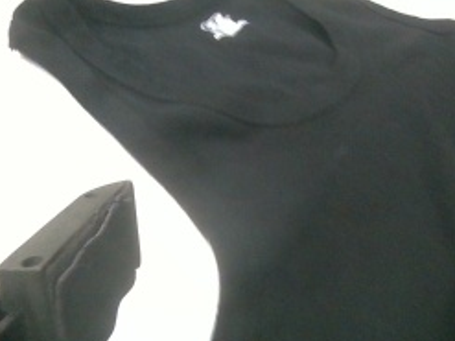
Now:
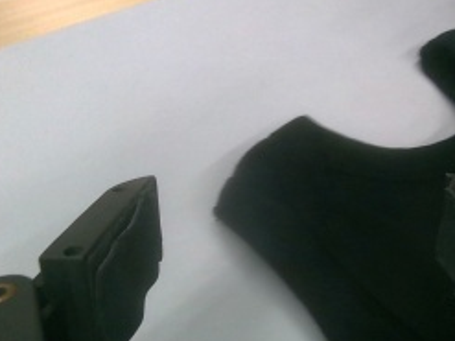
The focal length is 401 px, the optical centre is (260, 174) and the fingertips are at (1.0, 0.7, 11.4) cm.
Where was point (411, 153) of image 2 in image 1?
[152, 6]
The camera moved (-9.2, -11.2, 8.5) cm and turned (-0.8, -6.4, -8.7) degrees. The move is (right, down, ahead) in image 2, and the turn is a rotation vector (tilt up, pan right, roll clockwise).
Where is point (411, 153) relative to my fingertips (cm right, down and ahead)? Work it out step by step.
In image 1: (152, 6)
Lens distortion: small
Without the rotation = (152, 6) rotated by (0.8, 6.4, 8.7) degrees = (225, -8)
Shift in x = 225 − 411 = -186 px
Pixels from centre = 225 − 260 = -35 px
Depth = (focal length × move right − pixels from centre × move ahead) ÷ shift = (401 × (-9.2) − (-35) × 8.5) ÷ (-186) = (-3689.2 − (-297.5)) ÷ (-186) = -3391.7 ÷ (-186) = 18.2 cm
Right of the camera = (x − centre x) × depth ÷ focal length = (411 − 260) × 18.2 ÷ 401 = 6.9 cm
Down from the camera = (y − centre y) × depth ÷ focal length = (153 − 174) × 18.2 ÷ 401 = -1.0 cm
From the fingertips = (right, down, depth) − fingertips = (6.9, -1.0, 18.2) − (1.0, 0.7, 11.4) = (5.9, -1.7, 6.8) cm
Between the fingers? no
